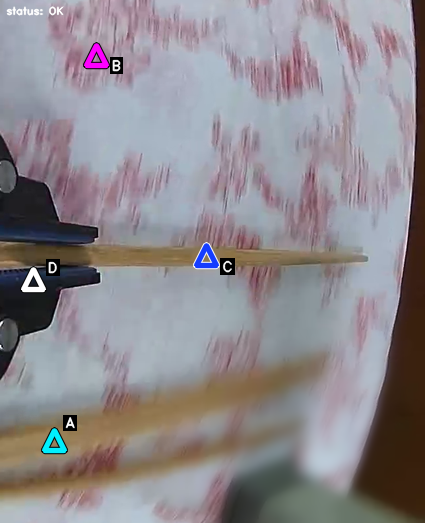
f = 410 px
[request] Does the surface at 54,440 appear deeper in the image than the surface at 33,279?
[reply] yep
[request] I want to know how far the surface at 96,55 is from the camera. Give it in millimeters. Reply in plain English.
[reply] The camera is 122 mm from the surface at 96,55.
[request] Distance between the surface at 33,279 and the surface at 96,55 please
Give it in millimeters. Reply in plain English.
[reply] Straight line: 83 mm.
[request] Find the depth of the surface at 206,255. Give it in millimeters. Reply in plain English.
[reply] It's 162 mm away.
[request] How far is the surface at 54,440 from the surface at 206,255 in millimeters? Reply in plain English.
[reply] Close to 92 mm.
